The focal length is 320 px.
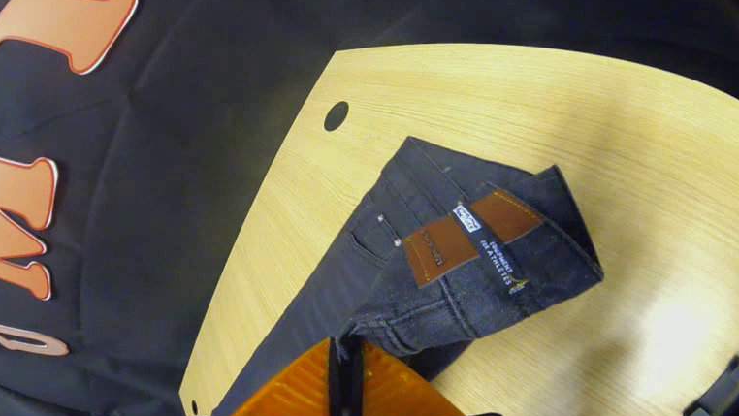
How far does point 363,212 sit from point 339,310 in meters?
0.121

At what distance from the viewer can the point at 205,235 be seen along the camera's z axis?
52.4cm

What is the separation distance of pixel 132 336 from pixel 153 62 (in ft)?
2.202

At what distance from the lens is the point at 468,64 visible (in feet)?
0.986

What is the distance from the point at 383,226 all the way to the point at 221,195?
350 millimetres

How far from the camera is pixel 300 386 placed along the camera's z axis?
0.092 meters

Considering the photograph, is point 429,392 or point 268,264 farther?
point 268,264

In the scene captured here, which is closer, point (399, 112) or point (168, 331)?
point (399, 112)

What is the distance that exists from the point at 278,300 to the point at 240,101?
0.364 metres

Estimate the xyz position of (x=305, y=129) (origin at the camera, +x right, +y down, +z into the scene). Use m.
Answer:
(-0.108, -0.153, 0.506)

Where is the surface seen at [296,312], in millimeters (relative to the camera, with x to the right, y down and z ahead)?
(-89, 148, 357)

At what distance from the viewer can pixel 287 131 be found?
1.765ft

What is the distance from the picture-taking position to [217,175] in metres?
0.490

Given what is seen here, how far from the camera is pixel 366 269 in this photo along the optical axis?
11.84 inches

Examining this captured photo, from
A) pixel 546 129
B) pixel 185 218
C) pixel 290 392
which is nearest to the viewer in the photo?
pixel 290 392

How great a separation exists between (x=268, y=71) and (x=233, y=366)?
59.1 cm

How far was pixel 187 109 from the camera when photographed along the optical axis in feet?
1.324

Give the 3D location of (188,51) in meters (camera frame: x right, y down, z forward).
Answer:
(-0.268, -0.275, 0.358)

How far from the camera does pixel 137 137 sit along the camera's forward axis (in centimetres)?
36.9

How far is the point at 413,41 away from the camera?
481 mm

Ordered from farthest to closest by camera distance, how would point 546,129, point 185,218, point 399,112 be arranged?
1. point 185,218
2. point 399,112
3. point 546,129

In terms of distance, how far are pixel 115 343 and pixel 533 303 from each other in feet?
2.786

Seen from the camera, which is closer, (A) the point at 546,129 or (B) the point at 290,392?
(B) the point at 290,392
